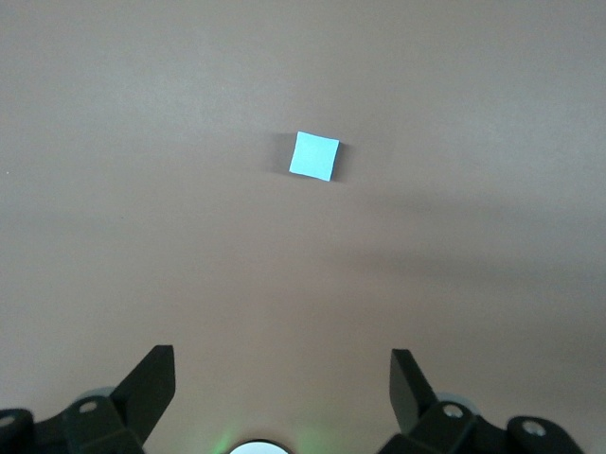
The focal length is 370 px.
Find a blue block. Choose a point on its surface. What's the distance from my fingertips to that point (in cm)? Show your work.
Where the fingertips would meet: at (282, 369), depth ≈ 16.4 cm
Blue block: at (314, 155), depth ≈ 51.8 cm
Ahead = object depth - fingertip depth = 51.8 - 16.4 = 35.4 cm
Right of the fingertips ≈ 2.3 cm
Down from the fingertips ≈ -16.9 cm
Straight-line distance = sqrt(ahead^2 + right^2 + down^2) = sqrt(35.4^2 + 2.3^2 + (-16.9)^2) = 39.3 cm
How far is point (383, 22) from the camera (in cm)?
53.9
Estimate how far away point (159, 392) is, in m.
0.135
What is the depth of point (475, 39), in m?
0.541
